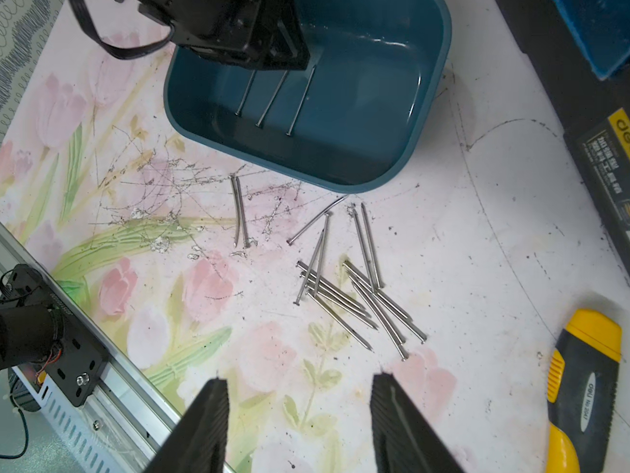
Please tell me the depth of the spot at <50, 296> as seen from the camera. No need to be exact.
around 409 mm
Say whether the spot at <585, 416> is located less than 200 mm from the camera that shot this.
no
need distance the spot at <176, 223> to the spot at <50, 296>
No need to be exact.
around 205 mm
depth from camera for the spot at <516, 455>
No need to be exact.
around 271 mm
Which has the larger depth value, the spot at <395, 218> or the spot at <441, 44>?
the spot at <395, 218>
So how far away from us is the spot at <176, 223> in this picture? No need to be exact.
around 369 mm
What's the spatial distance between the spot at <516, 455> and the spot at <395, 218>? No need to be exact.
around 192 mm
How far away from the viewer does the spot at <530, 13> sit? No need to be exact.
around 232 mm
